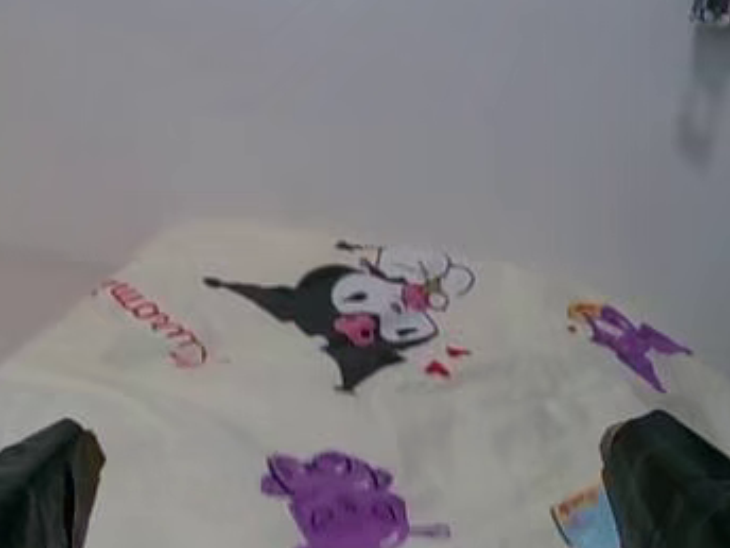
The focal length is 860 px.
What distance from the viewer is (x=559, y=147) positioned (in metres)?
0.857

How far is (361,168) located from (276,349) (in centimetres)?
26.3

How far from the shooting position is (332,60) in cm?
86.6

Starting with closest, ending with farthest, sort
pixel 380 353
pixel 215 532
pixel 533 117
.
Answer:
pixel 215 532 → pixel 380 353 → pixel 533 117

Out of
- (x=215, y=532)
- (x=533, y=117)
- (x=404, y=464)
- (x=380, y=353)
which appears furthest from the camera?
(x=533, y=117)

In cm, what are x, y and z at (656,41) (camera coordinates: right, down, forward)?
(25.8, -20.6, 83.1)

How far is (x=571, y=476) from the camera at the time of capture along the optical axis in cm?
55.8

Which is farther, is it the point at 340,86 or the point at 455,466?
the point at 340,86

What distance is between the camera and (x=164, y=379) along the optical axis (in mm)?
607

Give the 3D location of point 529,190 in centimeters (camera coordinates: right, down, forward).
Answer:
(15.6, -7.9, 86.7)

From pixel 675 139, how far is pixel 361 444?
0.465 metres

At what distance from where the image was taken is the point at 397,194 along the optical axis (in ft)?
2.901

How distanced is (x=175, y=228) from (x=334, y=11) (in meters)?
0.265

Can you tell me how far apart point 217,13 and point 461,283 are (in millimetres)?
358

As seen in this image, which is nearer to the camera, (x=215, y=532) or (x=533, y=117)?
(x=215, y=532)

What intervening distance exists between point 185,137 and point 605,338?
45.7cm

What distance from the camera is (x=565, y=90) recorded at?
2.782 feet

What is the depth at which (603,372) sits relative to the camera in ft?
2.390

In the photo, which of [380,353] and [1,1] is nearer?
[380,353]

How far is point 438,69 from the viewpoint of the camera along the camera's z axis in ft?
2.813

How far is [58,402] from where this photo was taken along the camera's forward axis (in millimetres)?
541

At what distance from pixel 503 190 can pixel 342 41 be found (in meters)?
0.213

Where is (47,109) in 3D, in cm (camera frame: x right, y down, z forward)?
(-33.8, -17.6, 90.3)
